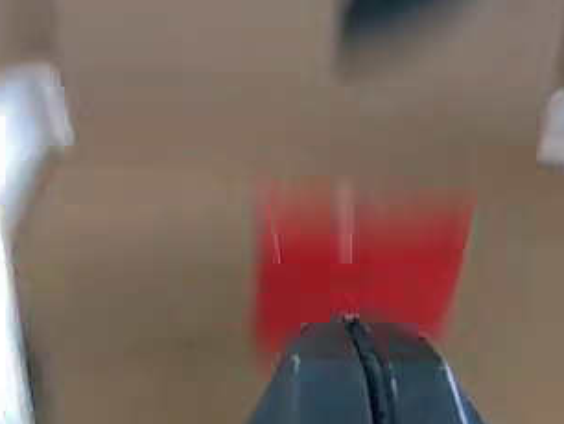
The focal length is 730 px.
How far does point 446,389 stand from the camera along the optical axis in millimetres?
69

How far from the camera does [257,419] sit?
0.07m

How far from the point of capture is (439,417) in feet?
0.21

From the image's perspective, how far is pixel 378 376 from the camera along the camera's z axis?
0.07 m
